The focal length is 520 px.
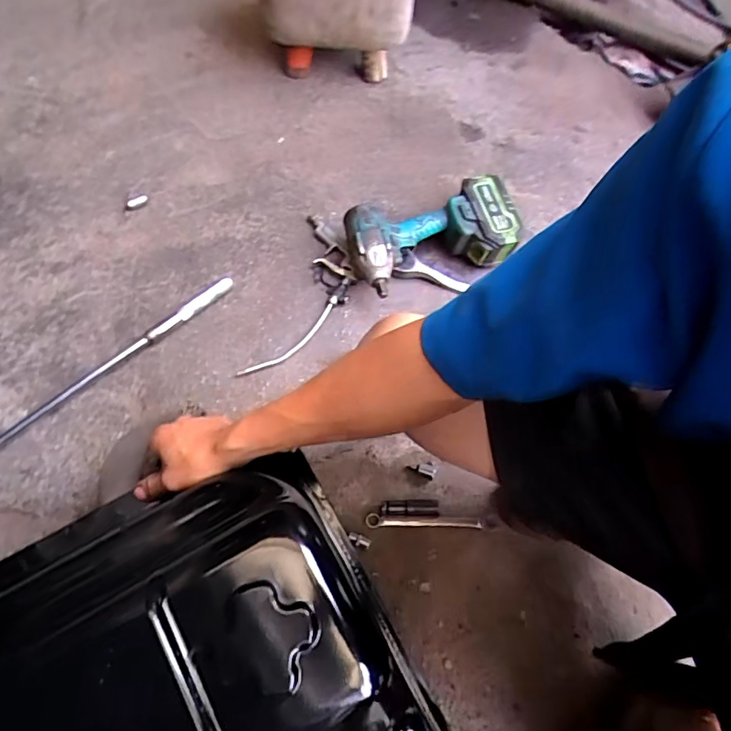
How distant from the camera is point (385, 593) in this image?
68.8cm

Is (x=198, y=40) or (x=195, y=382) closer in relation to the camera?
(x=195, y=382)

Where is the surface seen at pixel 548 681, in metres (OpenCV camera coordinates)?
(0.228, 0.393, 0.643)

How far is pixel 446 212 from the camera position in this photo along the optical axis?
81.2 centimetres

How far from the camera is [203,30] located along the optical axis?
105.1cm

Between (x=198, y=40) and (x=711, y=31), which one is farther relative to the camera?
(x=711, y=31)

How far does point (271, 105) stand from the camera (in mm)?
962

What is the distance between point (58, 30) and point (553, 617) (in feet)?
4.309

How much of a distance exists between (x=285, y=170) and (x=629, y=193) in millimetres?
775

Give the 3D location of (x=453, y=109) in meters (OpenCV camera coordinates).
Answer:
(0.165, -0.482, 0.975)

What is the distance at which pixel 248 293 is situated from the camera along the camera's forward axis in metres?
0.798

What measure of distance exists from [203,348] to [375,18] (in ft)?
1.970

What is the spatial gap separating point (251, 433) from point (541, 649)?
0.489 metres

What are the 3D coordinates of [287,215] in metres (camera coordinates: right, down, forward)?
(-0.130, -0.250, 0.861)

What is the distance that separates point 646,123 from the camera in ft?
3.280

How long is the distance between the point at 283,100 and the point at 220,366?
54.8cm

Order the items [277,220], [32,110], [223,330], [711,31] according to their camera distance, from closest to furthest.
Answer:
[223,330] → [277,220] → [32,110] → [711,31]

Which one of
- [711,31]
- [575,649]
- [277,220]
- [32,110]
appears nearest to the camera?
[575,649]

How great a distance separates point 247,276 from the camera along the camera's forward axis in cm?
80.7

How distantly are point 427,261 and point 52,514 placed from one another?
643mm

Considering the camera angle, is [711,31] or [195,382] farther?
[711,31]

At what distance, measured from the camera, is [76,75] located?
970 mm

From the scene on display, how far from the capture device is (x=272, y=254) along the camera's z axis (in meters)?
0.826
